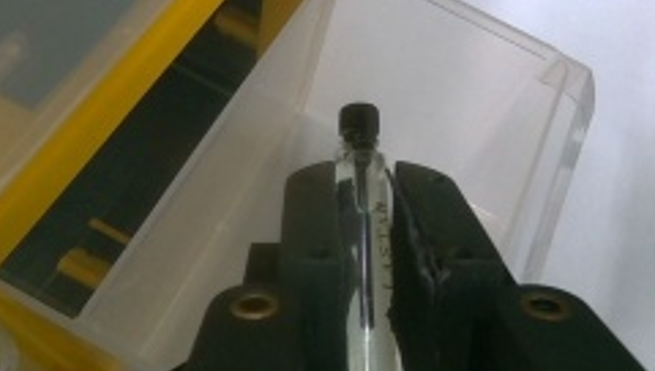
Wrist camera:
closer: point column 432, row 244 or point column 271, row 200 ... Point column 432, row 244
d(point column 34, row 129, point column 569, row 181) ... 227 millimeters
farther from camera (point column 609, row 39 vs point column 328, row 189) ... Point column 609, row 39
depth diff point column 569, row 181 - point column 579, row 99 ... 112 millimeters
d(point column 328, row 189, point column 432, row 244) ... 18 millimeters
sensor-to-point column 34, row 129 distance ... 100 millimeters
